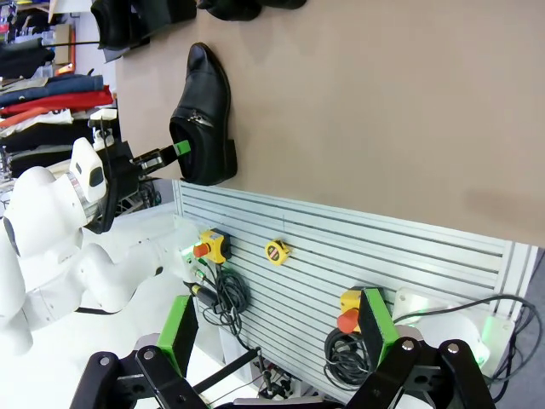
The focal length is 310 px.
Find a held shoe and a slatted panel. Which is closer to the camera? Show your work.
Held shoe: pixel (205, 116), depth ≈ 50.1 cm
Slatted panel: pixel (341, 248), depth ≈ 62.7 cm
Compare the depths: 50.1 < 62.7
Answer: held shoe
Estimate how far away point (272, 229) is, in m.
0.761
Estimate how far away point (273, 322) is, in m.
0.865
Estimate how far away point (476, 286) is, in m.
0.434
